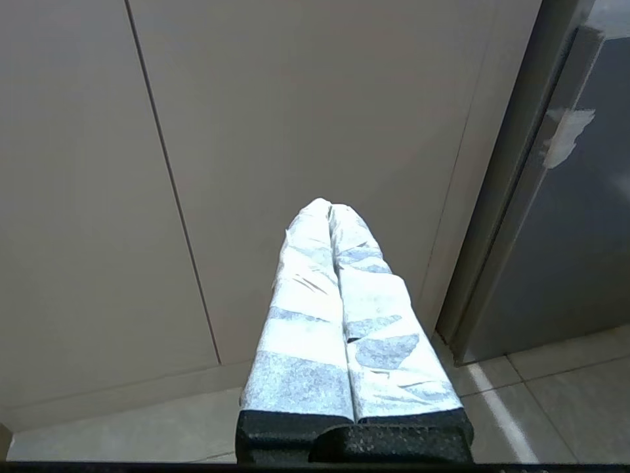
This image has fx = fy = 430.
Straight-line distance, the surface at (215,230) to the surface at (503,417): 30 inches.
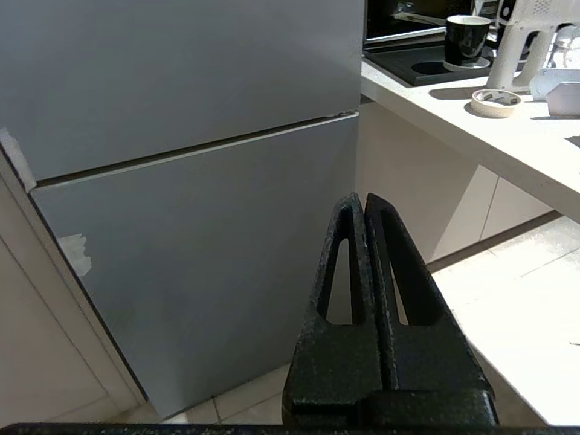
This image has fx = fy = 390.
Straight-line distance, the surface at (573,295) to the surface at (95,315): 57 inches.
